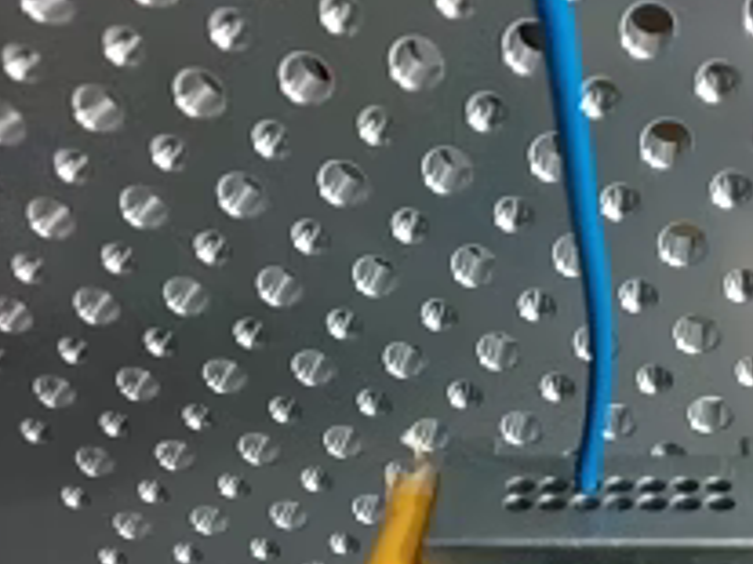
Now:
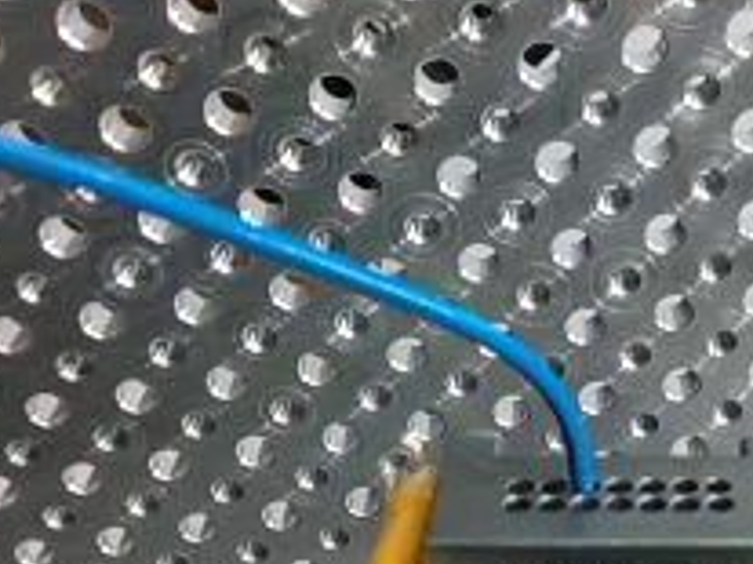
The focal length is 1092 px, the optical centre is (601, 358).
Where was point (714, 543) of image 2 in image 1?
moved
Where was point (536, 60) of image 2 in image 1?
out of view
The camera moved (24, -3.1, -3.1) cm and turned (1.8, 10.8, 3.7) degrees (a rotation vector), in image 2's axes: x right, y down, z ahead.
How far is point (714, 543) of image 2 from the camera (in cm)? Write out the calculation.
Match in image 1: it moved, so can't triangulate
Depth: about 11.3 cm
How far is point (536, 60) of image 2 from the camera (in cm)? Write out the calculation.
Match in image 1: out of view, so can't triangulate
Depth: about 20.9 cm
